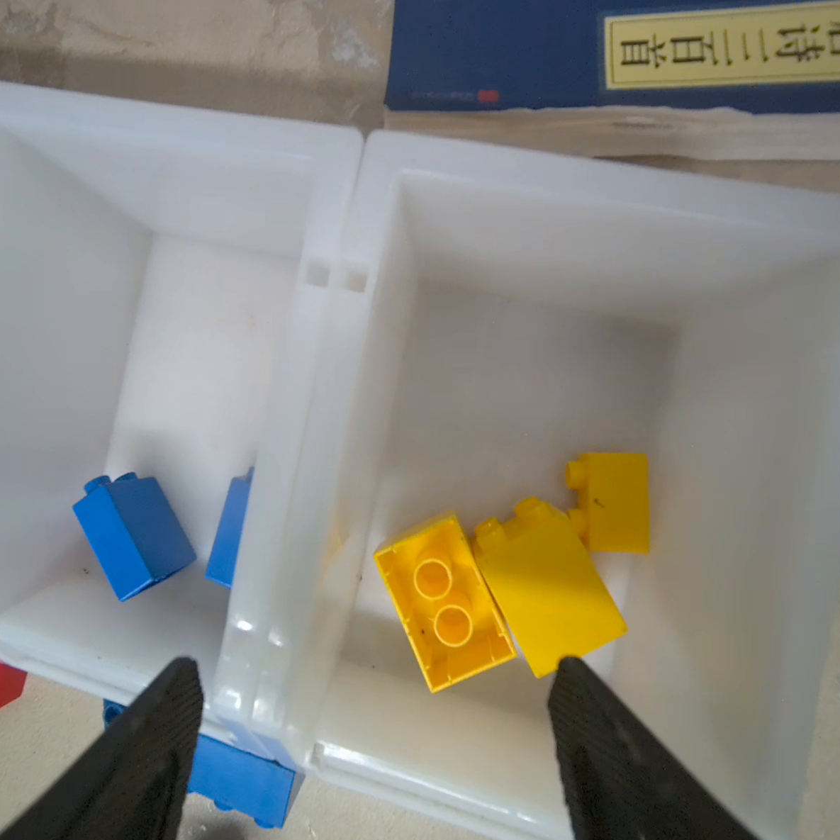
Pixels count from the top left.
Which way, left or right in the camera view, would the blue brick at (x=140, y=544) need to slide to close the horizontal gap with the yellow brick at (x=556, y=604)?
right
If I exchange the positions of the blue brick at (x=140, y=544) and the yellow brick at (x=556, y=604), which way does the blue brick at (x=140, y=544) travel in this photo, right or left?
right
